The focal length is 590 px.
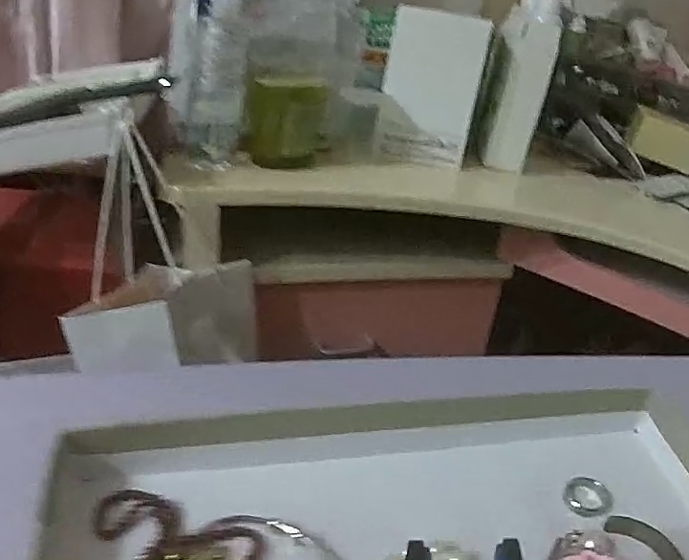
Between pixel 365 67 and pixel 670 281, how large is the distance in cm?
44.1

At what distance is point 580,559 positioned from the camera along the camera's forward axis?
0.629ft

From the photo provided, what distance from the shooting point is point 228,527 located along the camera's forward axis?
0.22 metres

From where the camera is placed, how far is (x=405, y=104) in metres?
0.67

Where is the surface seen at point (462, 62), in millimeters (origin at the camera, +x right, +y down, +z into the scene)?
(123, -256, 640)

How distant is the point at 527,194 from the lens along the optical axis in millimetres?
667

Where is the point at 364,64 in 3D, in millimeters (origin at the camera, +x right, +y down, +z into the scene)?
(14, -258, 670)

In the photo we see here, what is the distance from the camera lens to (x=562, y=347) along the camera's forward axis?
969 millimetres

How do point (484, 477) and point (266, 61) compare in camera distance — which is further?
point (266, 61)

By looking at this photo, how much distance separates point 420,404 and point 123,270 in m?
0.41

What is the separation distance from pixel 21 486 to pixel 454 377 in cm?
23.5

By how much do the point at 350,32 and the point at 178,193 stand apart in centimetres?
26.5

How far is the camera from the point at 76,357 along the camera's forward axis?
539mm

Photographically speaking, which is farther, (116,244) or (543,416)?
(116,244)

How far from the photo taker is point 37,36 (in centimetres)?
76.7

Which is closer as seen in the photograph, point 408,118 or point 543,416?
point 543,416

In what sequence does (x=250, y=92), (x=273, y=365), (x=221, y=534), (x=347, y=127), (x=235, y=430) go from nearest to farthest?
(x=221, y=534) → (x=235, y=430) → (x=273, y=365) → (x=250, y=92) → (x=347, y=127)

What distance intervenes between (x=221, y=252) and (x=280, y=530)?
434 millimetres

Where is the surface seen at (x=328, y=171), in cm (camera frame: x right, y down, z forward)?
(-2.0, -11.9, 64.1)

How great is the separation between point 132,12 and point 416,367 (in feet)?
2.48

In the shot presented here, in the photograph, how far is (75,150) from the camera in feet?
1.63

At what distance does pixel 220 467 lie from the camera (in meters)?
0.25

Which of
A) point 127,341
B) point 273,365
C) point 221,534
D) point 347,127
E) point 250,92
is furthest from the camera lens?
point 347,127
